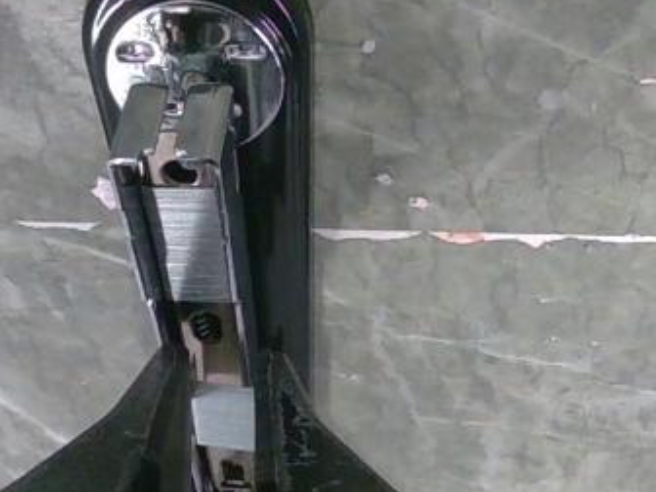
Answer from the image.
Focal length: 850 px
pixel (125, 155) camera range: 12.5 centimeters
pixel (473, 270) vs pixel (143, 6) farther: pixel (473, 270)
closest to lens, pixel (65, 231) or pixel (127, 47): pixel (127, 47)
closest to lens, pixel (483, 221) or pixel (51, 479): pixel (51, 479)
